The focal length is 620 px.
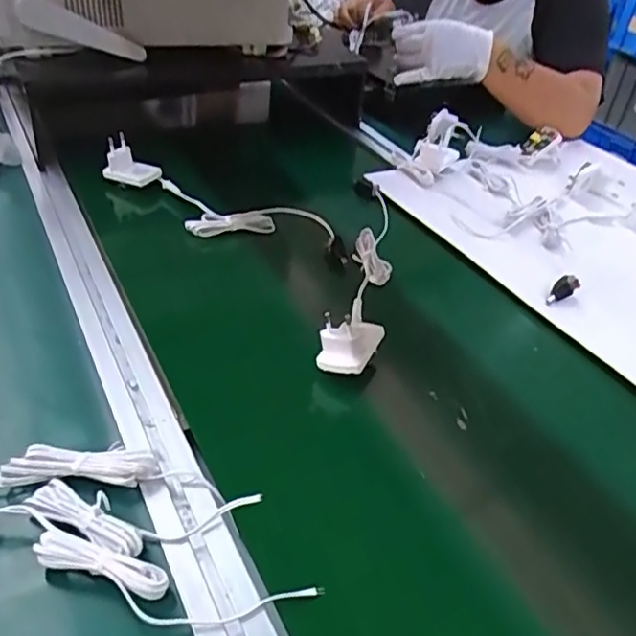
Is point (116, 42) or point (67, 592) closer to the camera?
point (67, 592)

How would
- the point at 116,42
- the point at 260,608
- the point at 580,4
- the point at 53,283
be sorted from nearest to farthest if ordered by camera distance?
the point at 260,608, the point at 53,283, the point at 116,42, the point at 580,4

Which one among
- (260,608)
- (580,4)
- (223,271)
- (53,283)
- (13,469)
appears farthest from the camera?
(580,4)

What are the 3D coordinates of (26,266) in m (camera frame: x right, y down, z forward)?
(-0.299, -0.052, 0.639)

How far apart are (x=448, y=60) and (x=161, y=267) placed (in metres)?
0.522

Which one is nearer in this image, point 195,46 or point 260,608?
point 260,608

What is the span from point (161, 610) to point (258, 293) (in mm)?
718

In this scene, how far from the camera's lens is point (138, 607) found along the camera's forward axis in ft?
1.116

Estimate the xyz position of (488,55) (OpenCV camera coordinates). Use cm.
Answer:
(24.7, -38.0, 90.2)

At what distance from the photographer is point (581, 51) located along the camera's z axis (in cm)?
109.6

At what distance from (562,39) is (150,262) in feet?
2.634

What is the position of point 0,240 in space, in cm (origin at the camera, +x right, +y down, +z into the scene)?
(-34.3, -8.3, 67.4)

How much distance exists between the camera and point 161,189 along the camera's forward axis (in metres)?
0.730

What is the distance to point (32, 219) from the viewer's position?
0.660 meters

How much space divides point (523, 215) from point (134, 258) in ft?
1.750

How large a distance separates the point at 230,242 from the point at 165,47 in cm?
26.8

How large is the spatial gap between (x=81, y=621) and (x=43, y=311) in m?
0.352

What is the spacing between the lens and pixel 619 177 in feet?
2.784

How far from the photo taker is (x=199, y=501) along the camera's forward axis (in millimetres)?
407

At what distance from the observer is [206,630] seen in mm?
337

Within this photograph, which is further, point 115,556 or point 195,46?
point 195,46

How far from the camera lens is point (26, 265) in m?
0.642

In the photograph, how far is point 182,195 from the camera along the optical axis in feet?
2.420
